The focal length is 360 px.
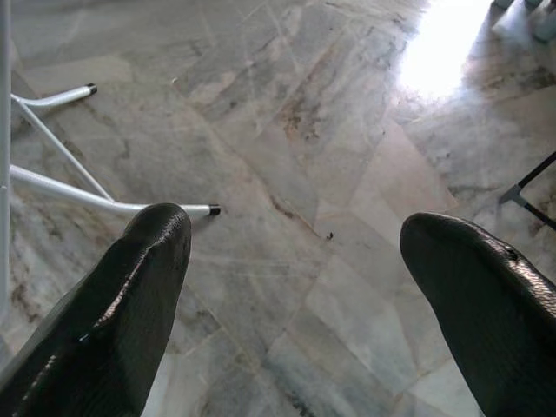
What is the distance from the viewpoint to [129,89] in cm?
95.8

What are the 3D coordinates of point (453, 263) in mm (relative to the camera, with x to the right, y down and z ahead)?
(40, 12, 81)

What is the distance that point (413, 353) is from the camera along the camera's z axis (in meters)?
0.748

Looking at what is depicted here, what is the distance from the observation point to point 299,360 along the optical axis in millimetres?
701

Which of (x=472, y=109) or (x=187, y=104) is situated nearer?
(x=187, y=104)

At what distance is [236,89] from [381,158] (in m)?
0.468

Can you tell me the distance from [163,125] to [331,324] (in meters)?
0.647

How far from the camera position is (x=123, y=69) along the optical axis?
0.987 m

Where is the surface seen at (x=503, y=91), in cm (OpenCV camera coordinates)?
(81.7, -43.6, 128.7)

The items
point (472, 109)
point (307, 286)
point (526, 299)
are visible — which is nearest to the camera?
point (526, 299)

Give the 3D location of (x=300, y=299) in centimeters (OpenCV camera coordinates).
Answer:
(4.0, 19.4, 76.1)

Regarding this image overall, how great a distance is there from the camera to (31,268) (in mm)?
701

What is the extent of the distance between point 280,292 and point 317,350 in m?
0.140

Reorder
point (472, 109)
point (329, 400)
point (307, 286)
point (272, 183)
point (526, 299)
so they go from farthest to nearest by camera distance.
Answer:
point (472, 109) → point (272, 183) → point (307, 286) → point (329, 400) → point (526, 299)

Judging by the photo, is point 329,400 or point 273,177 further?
point 273,177

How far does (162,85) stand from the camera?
985 millimetres

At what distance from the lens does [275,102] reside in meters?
1.032

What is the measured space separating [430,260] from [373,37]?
1.403 m

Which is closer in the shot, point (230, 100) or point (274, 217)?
point (274, 217)

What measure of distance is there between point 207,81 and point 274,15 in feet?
1.425

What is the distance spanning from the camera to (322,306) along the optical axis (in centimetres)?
76.2

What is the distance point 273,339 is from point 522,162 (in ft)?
3.188

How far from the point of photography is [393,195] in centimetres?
94.5
